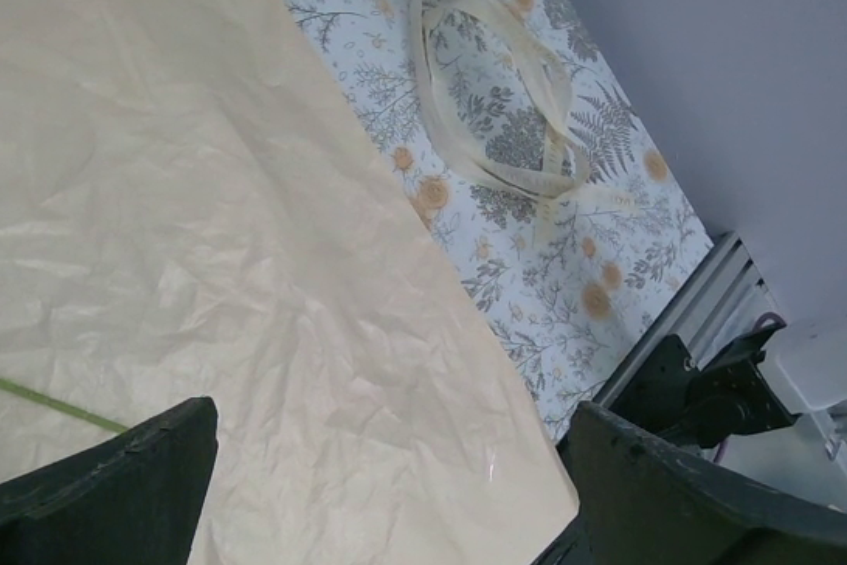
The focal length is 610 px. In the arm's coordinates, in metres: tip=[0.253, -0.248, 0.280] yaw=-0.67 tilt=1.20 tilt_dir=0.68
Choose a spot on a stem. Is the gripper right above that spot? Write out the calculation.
Stem: at (6, 388)
Spot straight below the gripper: (177, 466)
Gap right in the picture ≈ -0.095 m
Gap up in the picture ≈ 0.037 m
Picture right, in the arm's axes = (cos(yaw), sin(yaw)) = (cos(-0.67), sin(-0.67)) = (0.784, -0.621)
Picture up, in the arm's axes = (-sin(yaw), cos(yaw)) = (0.621, 0.784)
Move = gap right × picture right + gap up × picture up = -0.095 × (0.784, -0.621) + 0.037 × (0.621, 0.784) = (-0.052, 0.088) m
Goal = tip + move = (0.253, -0.248) + (-0.052, 0.088) = (0.201, -0.160) m
Distance to move = √((-0.052)² + 0.088²) = 0.102 m
Lined up (within 0.02 m)? 0.102 ≥ 0.02, so no
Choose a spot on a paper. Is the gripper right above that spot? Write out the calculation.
Paper: at (177, 236)
Spot straight below the gripper: (177, 466)
Gap right in the picture ≈ -0.016 m
Gap up in the picture ≈ 0.147 m
Picture right, in the arm's axes = (cos(yaw), sin(yaw)) = (cos(-0.67), sin(-0.67)) = (0.784, -0.621)
Picture up, in the arm's axes = (-sin(yaw), cos(yaw)) = (0.621, 0.784)
Move = gap right × picture right + gap up × picture up = -0.016 × (0.784, -0.621) + 0.147 × (0.621, 0.784) = (0.079, 0.125) m
Goal = tip + move = (0.253, -0.248) + (0.079, 0.125) = (0.332, -0.123) m
Distance to move = √(0.079² + 0.125²) = 0.148 m
Lined up (within 0.02 m)? 0.148 ≥ 0.02, so no
